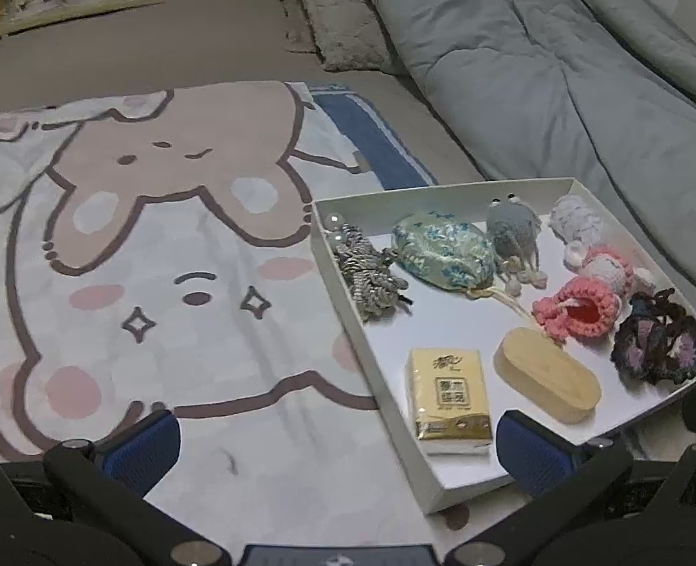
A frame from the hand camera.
depth of the bed at (185, 33)
Report lengths in cm. Tell me briefly. Its depth is about 84.0 cm.
The point at (271, 141) is how far from the camera (cm)? Tell me briefly. 55.8 cm from the camera.
Is the point at (385, 461) more remote from the camera than the point at (347, 86)? Return a boolean. False
Is it the case that the point at (348, 467) lies farther from the camera than the point at (508, 250)? Return a boolean. False
Distance of the point at (96, 170) from the lens (cm)? Tell me briefly. Close to 48.6 cm.
Give the depth of the point at (296, 302) relative to the camera. Report lengths in cm. Tell me briefly. 39.8 cm.
